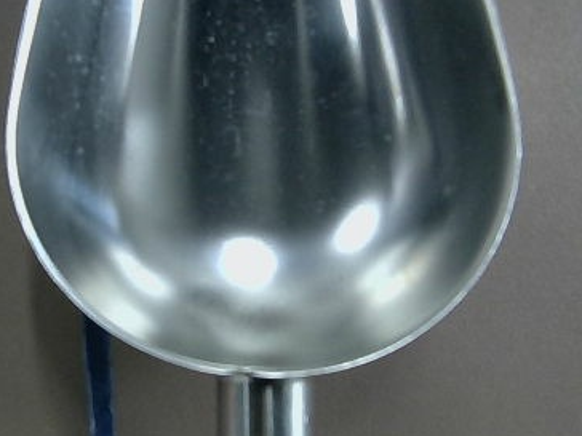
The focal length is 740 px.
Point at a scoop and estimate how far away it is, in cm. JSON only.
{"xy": [266, 122], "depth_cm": 15.0}
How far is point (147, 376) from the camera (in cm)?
18.5
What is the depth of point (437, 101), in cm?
14.8
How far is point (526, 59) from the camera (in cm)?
18.5
